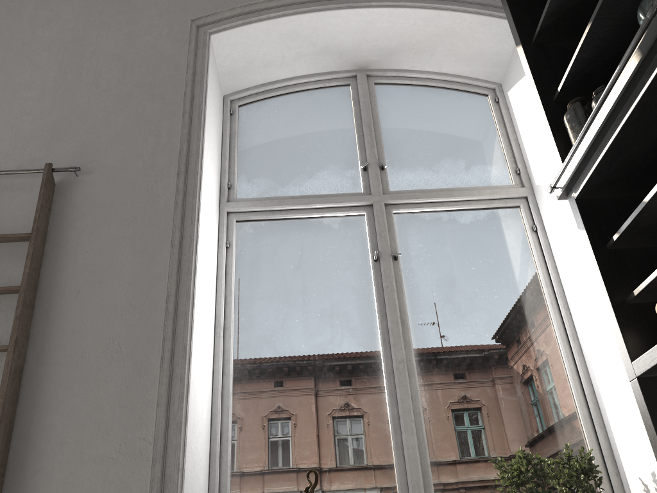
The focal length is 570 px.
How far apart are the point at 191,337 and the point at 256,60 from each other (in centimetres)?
194

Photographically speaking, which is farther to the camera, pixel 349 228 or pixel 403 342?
pixel 349 228

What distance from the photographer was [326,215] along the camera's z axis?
3201mm

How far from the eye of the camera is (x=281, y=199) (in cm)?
321

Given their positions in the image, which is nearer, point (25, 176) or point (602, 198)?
point (602, 198)

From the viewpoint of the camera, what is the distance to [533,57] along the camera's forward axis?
2572 millimetres

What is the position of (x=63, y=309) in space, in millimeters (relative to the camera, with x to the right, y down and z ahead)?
(-1096, 241, 2355)

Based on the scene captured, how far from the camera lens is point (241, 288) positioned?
298cm

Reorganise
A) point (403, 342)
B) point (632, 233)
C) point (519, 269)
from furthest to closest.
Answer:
1. point (519, 269)
2. point (403, 342)
3. point (632, 233)

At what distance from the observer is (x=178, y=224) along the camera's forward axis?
8.31 feet

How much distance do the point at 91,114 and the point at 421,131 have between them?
6.21 feet

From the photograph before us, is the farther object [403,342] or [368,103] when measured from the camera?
[368,103]

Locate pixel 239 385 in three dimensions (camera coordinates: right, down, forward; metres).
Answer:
(-0.42, 0.64, 2.72)

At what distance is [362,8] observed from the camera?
3.34 m

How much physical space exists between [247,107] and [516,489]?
2627 mm

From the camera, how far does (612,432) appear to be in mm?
2518

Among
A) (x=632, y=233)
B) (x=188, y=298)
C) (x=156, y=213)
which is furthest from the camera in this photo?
(x=156, y=213)

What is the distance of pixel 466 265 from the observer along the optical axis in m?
3.05

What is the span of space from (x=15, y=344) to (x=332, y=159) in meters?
1.96

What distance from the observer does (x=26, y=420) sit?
2.13 meters

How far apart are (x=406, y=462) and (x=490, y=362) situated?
653mm

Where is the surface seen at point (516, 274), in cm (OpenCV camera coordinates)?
(100, 12, 303)

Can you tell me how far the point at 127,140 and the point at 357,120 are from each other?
4.62 feet
